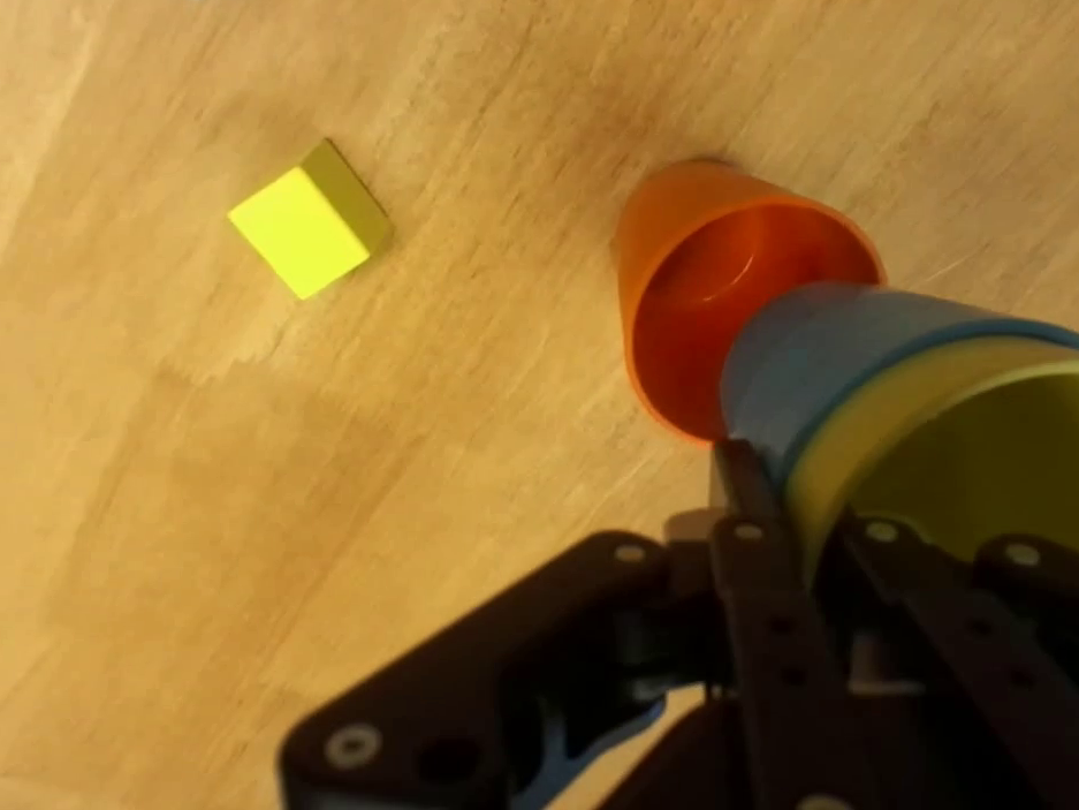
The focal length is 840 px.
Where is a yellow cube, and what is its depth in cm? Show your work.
Position in the image: (304, 228)
Edge pixels: (265, 262), (365, 185)
Size in the image = sqrt((365 - 265)^2 + (262 - 185)^2) = 126 px
Actual size ≈ 4.1 cm
Distance = focal length * actual size / size in the image = 840 * 4.1 / 126 = 27.3 cm
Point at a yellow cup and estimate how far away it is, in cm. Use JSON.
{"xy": [1066, 477], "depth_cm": 17.9}
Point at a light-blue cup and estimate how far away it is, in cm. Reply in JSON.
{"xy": [823, 339], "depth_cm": 17.1}
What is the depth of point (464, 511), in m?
0.357
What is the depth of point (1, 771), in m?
0.391
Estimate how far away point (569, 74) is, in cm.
27.6
